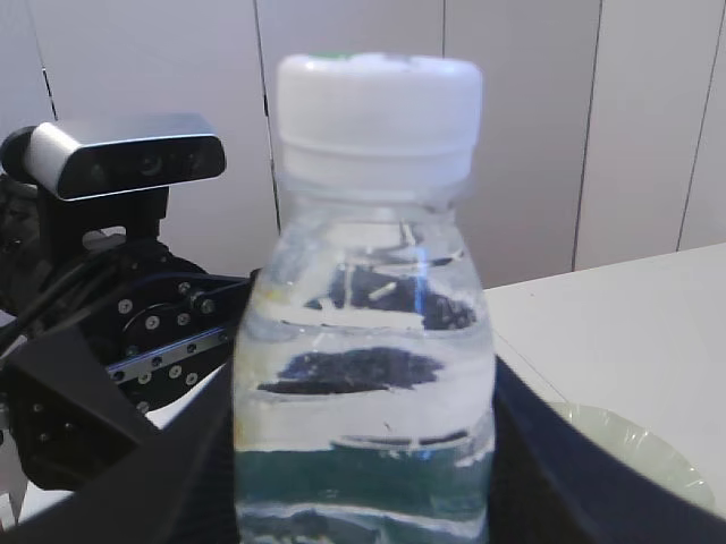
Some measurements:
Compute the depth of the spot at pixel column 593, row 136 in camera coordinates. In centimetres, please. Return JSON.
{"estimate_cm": 149}

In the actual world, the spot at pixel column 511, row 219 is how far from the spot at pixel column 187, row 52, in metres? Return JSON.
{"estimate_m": 0.92}

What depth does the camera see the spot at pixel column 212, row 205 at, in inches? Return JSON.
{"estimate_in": 50}

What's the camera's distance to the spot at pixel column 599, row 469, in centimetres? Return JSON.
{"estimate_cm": 7}

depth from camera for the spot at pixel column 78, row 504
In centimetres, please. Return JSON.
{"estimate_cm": 7}

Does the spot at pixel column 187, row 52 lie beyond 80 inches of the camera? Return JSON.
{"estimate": false}

